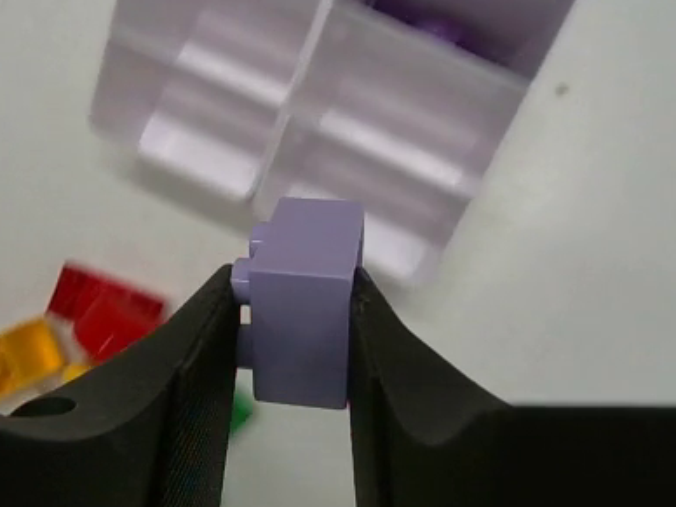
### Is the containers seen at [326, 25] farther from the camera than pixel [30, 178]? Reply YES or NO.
NO.

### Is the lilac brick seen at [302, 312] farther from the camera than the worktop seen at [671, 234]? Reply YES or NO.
NO.

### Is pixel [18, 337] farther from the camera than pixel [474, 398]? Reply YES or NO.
YES.

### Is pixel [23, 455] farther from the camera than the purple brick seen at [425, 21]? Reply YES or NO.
NO.

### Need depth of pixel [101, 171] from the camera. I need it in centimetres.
40.7 cm.

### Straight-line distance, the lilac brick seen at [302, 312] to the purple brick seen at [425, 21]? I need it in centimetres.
28.6 cm.

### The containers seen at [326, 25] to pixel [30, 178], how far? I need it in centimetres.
22.2 cm.

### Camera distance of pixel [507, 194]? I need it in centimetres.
39.7 cm.

